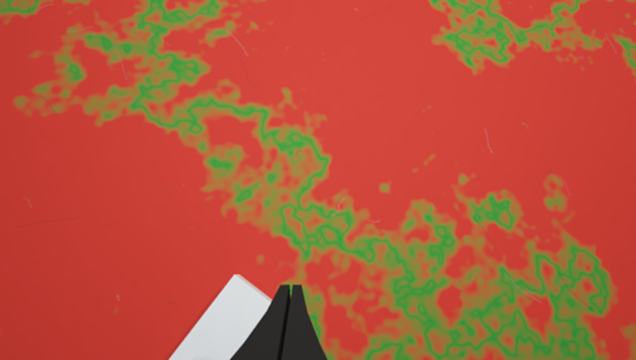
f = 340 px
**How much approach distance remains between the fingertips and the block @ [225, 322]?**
Approximately 20 mm

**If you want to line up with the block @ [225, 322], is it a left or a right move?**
Left

